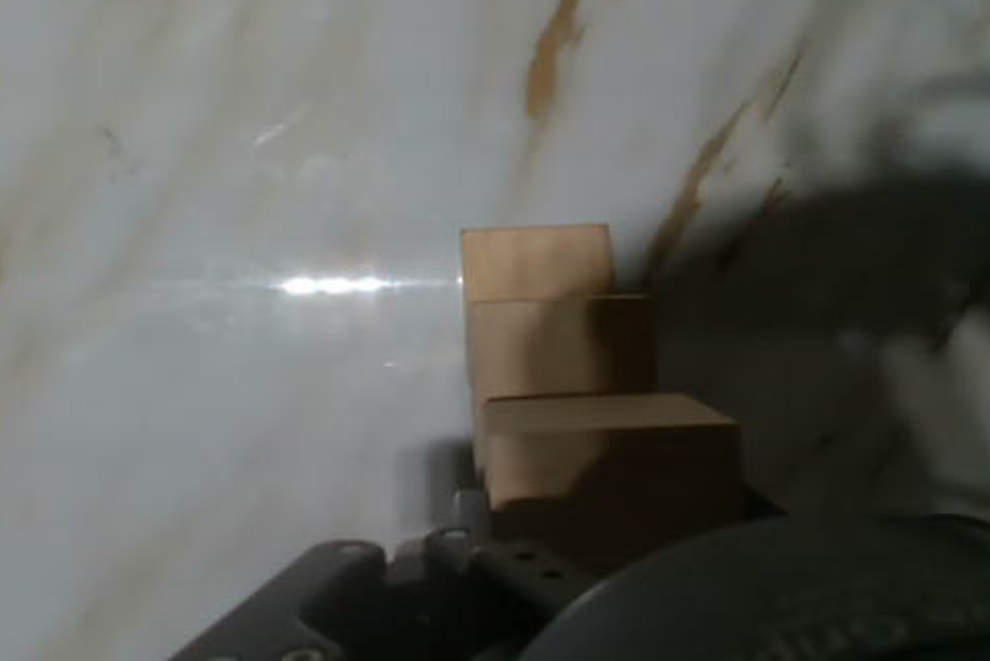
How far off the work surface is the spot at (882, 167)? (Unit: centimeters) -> 0.0
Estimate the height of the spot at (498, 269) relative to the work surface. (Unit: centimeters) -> 4.7
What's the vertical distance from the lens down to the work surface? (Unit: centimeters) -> 34.2
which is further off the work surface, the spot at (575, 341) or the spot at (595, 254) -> spot at (575, 341)
